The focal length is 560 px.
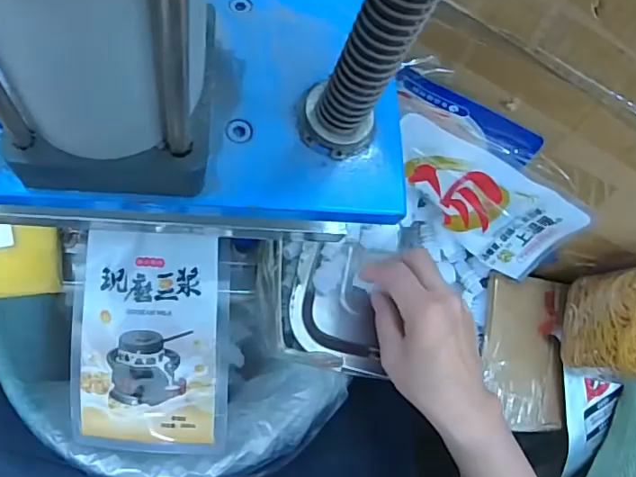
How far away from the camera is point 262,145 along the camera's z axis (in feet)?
0.72

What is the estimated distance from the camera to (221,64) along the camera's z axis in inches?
8.83

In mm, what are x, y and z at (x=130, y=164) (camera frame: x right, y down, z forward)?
(-64, -26, 182)

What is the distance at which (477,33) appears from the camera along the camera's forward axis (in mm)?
281

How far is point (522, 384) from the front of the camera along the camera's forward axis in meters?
0.43

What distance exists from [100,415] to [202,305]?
0.346 feet

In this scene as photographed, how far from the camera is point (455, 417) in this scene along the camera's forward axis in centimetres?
35.3

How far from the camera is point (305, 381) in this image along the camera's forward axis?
523 mm

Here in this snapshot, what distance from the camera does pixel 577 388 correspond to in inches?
17.06

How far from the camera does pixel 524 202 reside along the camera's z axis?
374mm

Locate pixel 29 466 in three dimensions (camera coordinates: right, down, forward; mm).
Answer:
(-258, 219, 434)

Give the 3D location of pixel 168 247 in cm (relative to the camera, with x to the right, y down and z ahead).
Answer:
(-10.3, 0.7, 37.3)

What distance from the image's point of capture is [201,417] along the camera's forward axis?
36.0cm

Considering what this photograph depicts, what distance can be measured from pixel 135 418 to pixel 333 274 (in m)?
0.18
